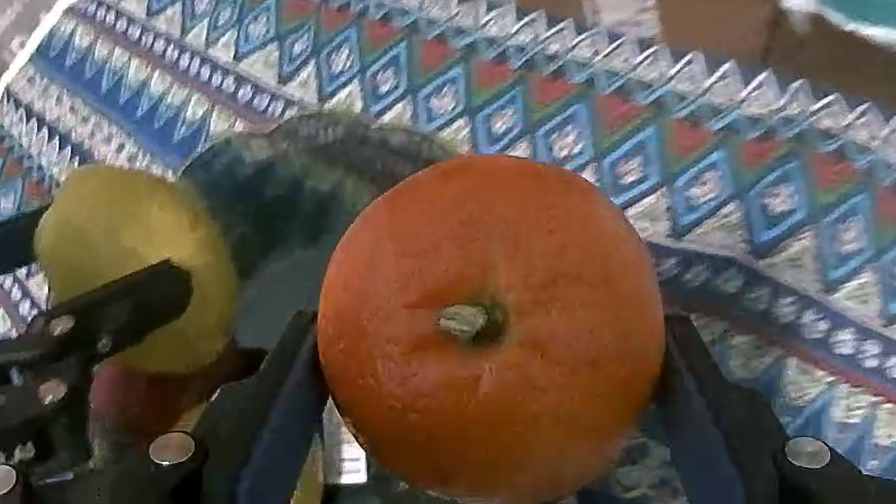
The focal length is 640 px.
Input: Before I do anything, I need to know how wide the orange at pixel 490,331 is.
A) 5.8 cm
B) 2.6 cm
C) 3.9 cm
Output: A) 5.8 cm
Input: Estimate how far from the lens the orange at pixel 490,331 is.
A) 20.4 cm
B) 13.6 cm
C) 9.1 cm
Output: C) 9.1 cm
